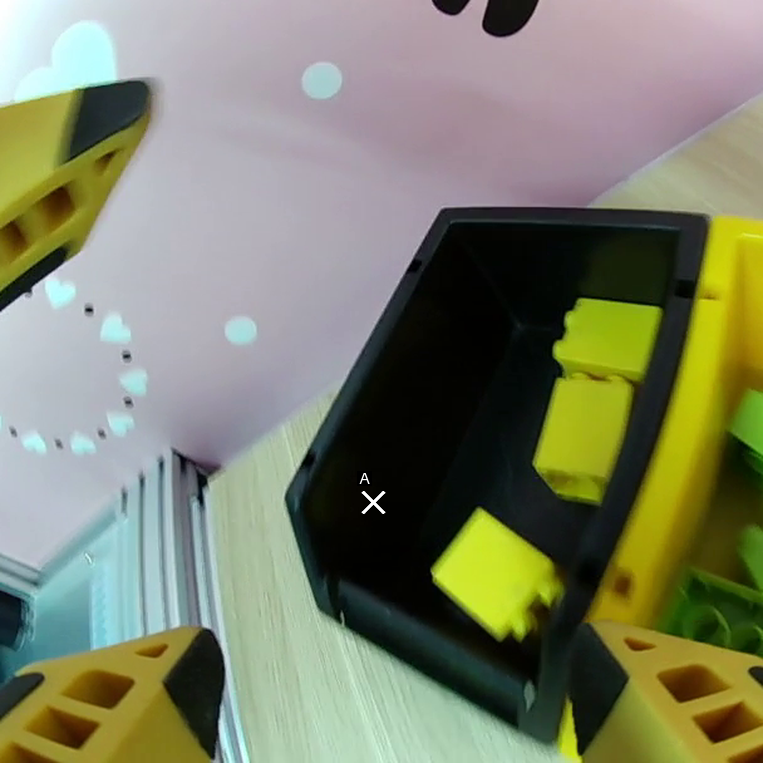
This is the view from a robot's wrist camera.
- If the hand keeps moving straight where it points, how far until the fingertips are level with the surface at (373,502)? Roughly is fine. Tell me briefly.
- I'd say 114 mm.
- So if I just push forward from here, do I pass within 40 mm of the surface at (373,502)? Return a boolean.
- False
